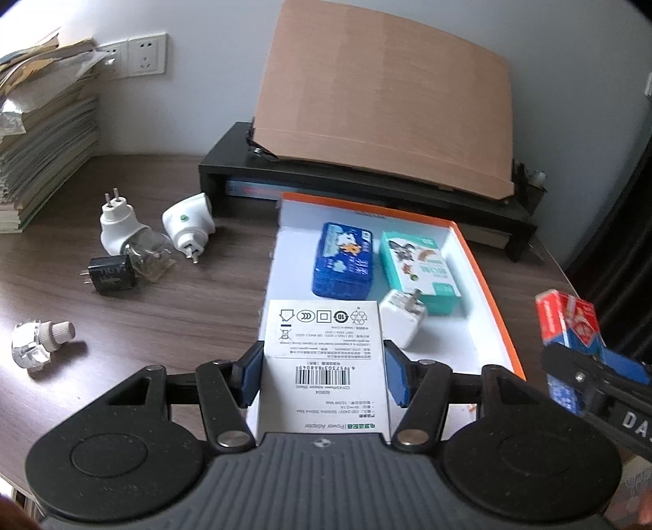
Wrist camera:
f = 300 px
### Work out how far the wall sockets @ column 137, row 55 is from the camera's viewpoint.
I'd say 14.3 inches.

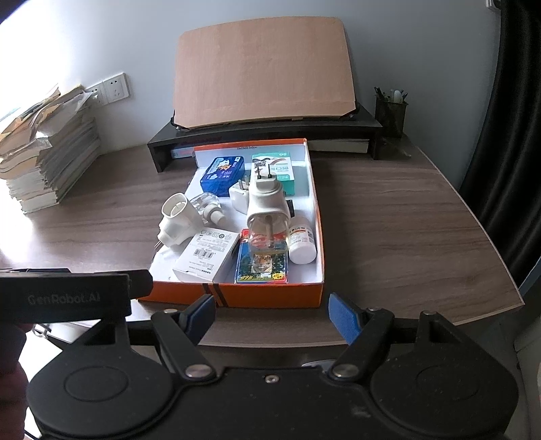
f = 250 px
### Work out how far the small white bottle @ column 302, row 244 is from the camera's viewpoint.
I'd say 11.3 inches.

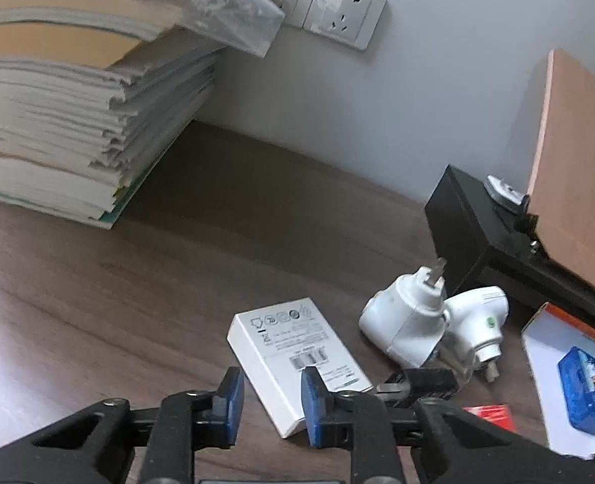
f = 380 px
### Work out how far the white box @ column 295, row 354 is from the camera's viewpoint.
I'd say 8.3 inches.

